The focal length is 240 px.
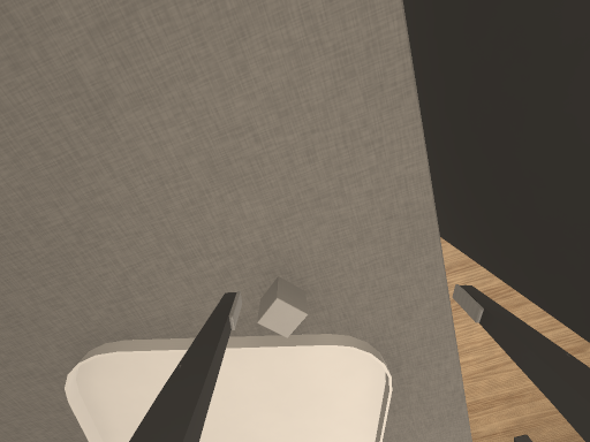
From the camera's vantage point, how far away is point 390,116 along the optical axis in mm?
156

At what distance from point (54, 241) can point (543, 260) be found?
0.67 metres

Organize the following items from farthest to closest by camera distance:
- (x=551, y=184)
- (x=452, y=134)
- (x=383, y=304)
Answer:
1. (x=452, y=134)
2. (x=551, y=184)
3. (x=383, y=304)

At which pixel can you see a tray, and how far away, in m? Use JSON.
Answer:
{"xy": [243, 389], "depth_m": 0.240}

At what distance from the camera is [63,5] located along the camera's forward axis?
0.13 metres

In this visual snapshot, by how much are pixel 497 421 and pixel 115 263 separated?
196.2 cm

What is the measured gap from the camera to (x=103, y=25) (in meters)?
0.14

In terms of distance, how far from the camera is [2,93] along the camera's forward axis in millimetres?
146

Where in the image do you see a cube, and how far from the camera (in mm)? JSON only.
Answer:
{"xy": [282, 307], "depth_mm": 175}

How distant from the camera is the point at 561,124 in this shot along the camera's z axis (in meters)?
0.33

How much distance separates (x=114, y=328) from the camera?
0.21m

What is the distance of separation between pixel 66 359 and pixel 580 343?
1812 mm

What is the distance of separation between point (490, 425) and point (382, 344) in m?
1.76

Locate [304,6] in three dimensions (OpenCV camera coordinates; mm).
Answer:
(5, -120, 135)

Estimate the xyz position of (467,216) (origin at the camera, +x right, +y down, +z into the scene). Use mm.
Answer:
(433, -10, 607)

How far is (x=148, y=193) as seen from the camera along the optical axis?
0.17 m

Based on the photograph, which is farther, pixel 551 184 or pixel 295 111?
pixel 551 184

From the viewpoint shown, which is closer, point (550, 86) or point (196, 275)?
point (196, 275)

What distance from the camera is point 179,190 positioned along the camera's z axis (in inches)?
6.68
